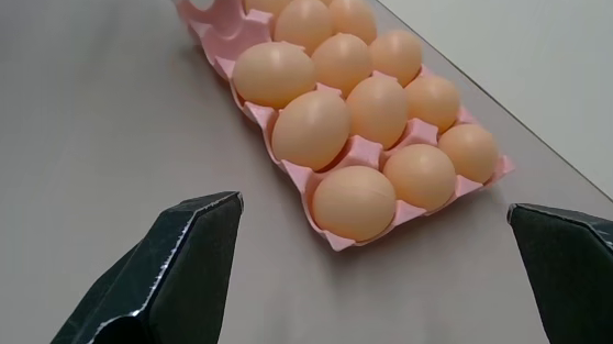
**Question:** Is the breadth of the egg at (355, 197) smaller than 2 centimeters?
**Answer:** No

